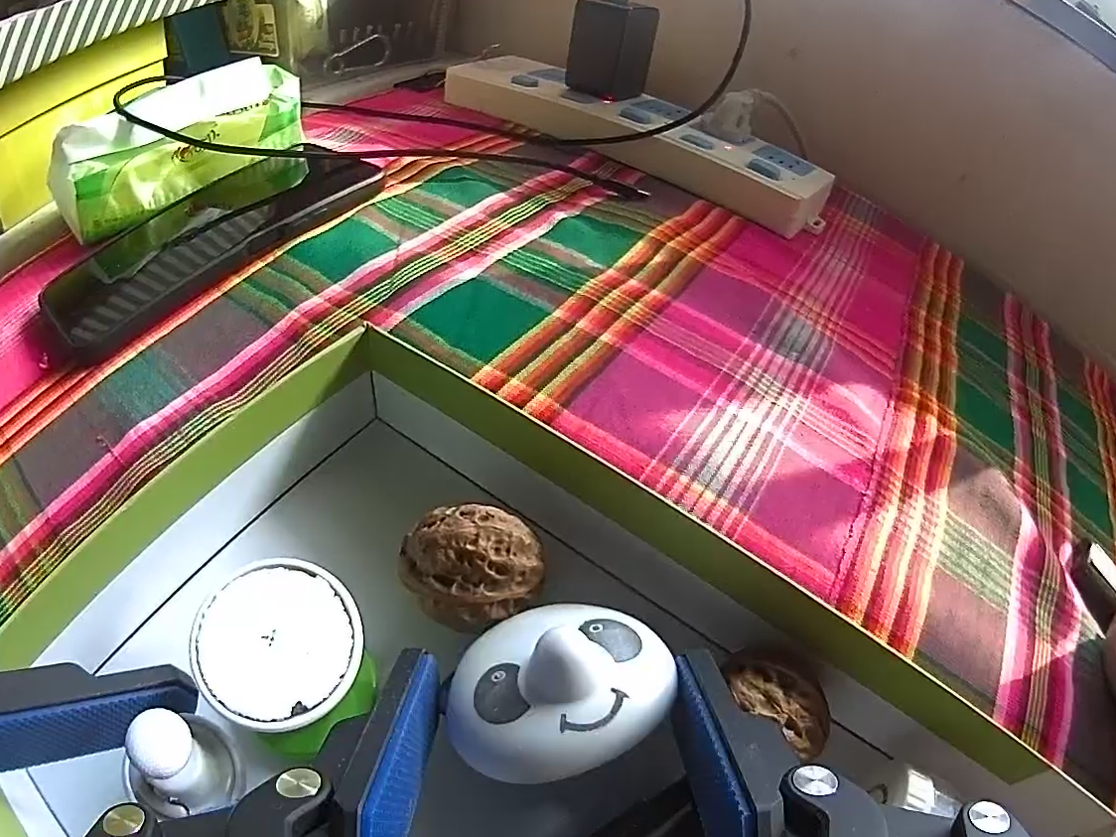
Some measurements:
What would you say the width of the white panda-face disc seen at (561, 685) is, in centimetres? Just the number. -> 4.3
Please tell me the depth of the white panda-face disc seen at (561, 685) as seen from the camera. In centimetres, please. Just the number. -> 10.1
